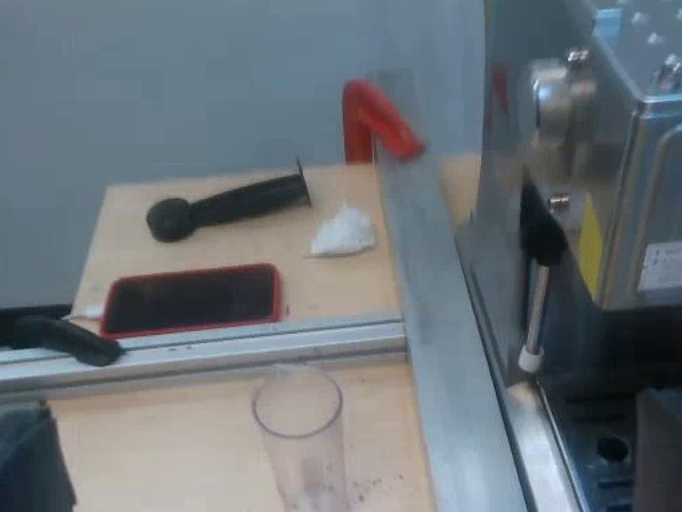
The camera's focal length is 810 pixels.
camera range to the rail at pixel x=220, y=351 - 0.615 metres.
the bench at pixel x=153, y=477 depth (from camera) - 0.563 metres.
farther one between the spot at x=215, y=440 and the spot at x=24, y=168 - The spot at x=24, y=168.
distance camera to the spot at x=551, y=456 - 0.492 metres.
